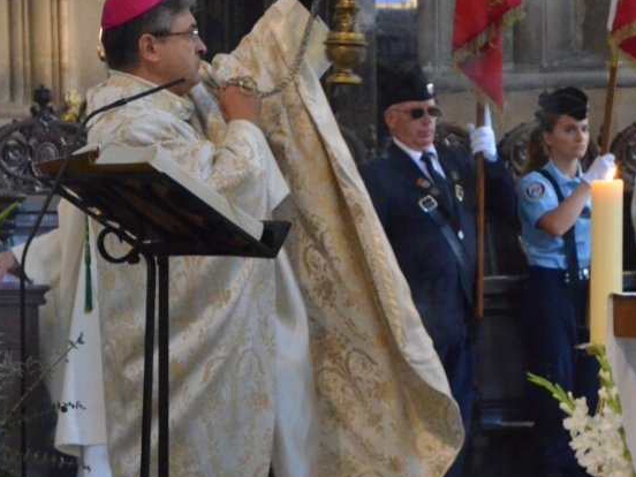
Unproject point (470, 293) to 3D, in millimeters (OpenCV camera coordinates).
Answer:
(613, 220, 8385)

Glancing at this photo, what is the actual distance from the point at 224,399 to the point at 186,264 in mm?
317

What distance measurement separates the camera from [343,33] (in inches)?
387

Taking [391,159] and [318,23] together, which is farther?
[391,159]

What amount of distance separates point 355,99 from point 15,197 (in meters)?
7.16

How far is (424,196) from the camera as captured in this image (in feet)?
27.0

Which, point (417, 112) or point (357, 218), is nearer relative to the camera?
point (357, 218)

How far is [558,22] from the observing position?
12.1 m

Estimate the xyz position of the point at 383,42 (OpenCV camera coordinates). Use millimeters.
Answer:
(488, -1472, 15687)

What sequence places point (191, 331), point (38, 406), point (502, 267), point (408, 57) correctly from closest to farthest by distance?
point (191, 331)
point (38, 406)
point (502, 267)
point (408, 57)

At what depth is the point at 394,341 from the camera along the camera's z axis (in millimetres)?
5022

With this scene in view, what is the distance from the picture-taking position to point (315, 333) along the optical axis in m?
5.08

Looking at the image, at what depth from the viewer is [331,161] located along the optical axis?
5.03 meters

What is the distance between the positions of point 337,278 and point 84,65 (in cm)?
587

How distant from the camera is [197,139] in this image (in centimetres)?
478

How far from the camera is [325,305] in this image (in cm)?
506

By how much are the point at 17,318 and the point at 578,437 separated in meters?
2.74

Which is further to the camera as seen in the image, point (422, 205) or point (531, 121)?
point (531, 121)

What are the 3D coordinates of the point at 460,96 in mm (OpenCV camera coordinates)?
(842, -842, 12372)

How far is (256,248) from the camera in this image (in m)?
3.96

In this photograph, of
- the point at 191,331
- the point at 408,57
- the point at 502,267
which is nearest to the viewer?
the point at 191,331

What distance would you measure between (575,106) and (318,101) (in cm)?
350

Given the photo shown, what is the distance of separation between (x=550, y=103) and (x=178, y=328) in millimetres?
4001
